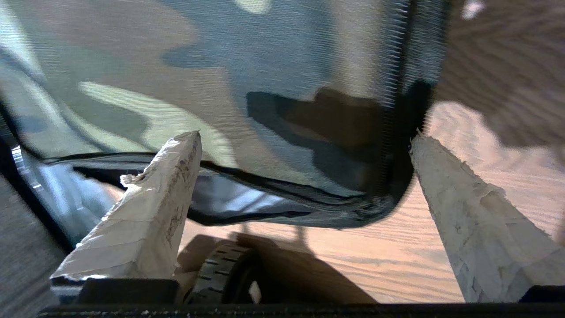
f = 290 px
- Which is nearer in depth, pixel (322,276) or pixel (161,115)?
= pixel (161,115)
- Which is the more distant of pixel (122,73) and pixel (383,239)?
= pixel (383,239)
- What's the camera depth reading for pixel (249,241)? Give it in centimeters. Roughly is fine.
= 52
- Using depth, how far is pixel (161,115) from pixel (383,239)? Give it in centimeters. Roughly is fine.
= 36
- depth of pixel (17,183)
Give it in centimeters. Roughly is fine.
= 56
